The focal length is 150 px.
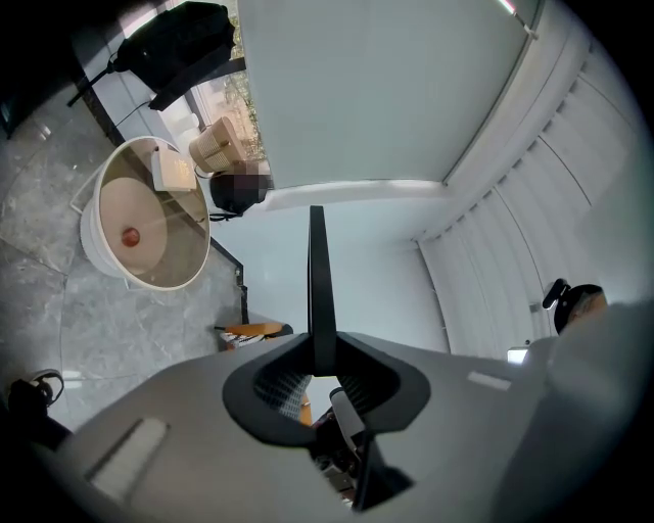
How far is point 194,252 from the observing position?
0.891 metres

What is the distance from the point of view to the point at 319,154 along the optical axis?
37.55 inches

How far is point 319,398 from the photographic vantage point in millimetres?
1415

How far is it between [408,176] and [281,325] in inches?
81.98

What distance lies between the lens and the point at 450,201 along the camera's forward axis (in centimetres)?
133.7

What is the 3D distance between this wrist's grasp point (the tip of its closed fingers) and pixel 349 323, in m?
1.849

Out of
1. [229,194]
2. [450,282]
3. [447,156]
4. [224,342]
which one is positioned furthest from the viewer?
[450,282]

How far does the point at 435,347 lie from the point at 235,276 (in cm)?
286.5

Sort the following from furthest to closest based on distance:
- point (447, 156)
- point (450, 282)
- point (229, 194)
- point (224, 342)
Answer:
point (450, 282)
point (224, 342)
point (447, 156)
point (229, 194)

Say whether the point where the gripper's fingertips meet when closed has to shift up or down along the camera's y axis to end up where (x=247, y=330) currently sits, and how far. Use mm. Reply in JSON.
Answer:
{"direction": "down", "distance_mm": 547}

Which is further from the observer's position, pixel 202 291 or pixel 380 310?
pixel 380 310

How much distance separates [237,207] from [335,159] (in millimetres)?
764

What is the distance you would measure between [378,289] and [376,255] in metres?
0.472

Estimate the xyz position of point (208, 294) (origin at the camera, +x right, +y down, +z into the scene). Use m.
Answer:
(-1.081, 0.329, 1.187)

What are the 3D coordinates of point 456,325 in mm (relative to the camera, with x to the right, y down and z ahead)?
(1759, 910, 1638)

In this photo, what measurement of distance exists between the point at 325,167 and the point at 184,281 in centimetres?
112.4

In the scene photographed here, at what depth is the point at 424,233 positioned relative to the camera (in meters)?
2.005

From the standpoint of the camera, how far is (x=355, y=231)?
5.356 feet

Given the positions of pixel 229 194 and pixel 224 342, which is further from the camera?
pixel 224 342

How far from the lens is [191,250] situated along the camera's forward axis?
893 mm

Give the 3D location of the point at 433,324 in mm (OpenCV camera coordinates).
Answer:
(1482, 914, 1796)

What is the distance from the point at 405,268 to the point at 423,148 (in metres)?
1.531

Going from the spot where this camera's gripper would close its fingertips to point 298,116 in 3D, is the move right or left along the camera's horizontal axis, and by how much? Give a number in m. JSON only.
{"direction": "left", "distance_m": 0.169}

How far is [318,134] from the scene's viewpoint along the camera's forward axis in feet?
2.652

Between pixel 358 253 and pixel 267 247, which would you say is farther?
pixel 358 253

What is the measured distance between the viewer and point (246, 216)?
1083 mm

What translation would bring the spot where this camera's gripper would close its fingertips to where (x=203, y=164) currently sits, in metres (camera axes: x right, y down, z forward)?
(-0.712, -0.591, 0.545)
